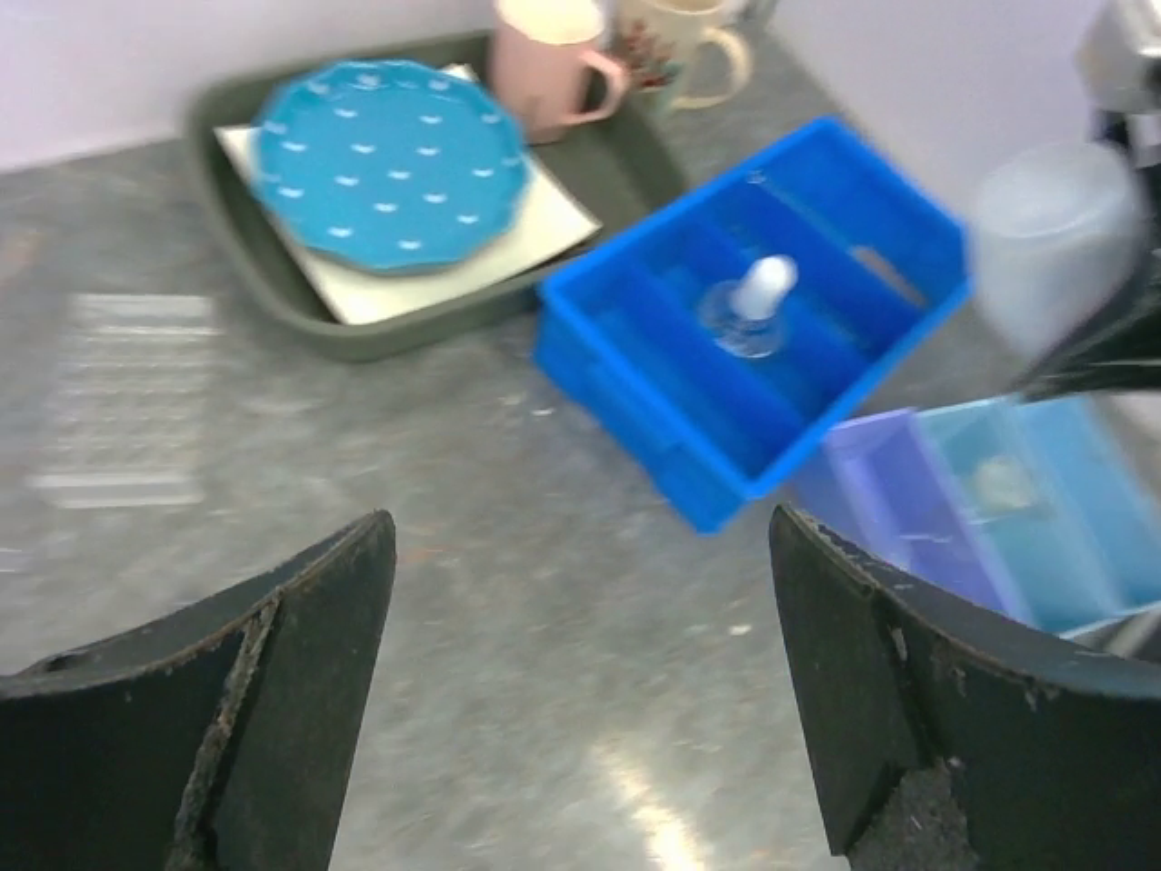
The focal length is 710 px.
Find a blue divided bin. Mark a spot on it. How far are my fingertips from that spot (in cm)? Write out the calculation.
Where the fingertips would meet: at (582, 527), depth ≈ 14.9 cm
Blue divided bin: at (719, 425), depth ≈ 53.8 cm
Ahead = object depth - fingertip depth = 53.8 - 14.9 = 38.9 cm
Right of the fingertips ≈ 9.8 cm
Down from the fingertips ≈ -2.8 cm
Straight-line distance = sqrt(ahead^2 + right^2 + down^2) = sqrt(38.9^2 + 9.8^2 + (-2.8)^2) = 40.2 cm
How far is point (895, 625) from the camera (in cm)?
8.9
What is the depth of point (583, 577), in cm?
46.8
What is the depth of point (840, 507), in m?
0.473
